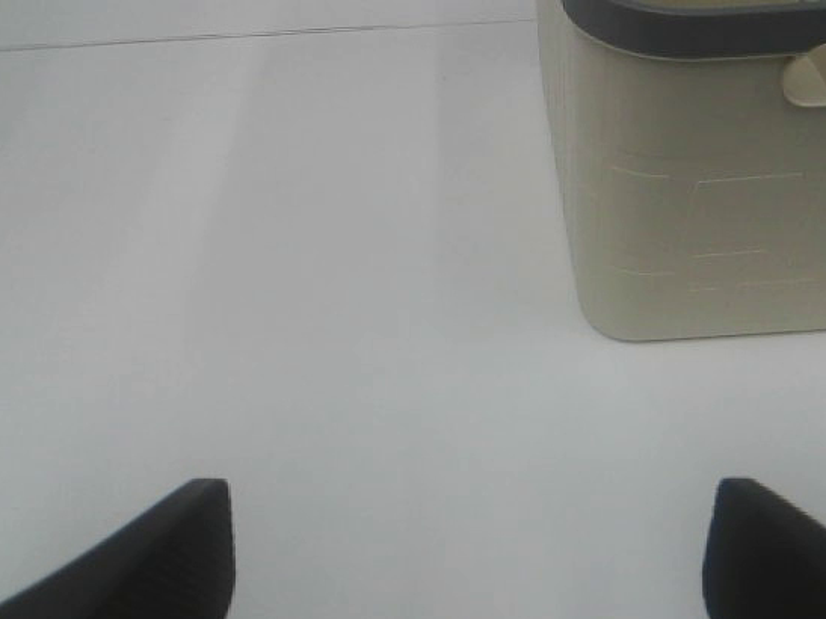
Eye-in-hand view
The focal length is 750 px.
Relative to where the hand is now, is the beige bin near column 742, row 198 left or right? Right for the beige bin near column 742, row 198.
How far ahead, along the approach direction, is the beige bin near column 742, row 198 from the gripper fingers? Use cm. Estimated 23.2 centimeters.
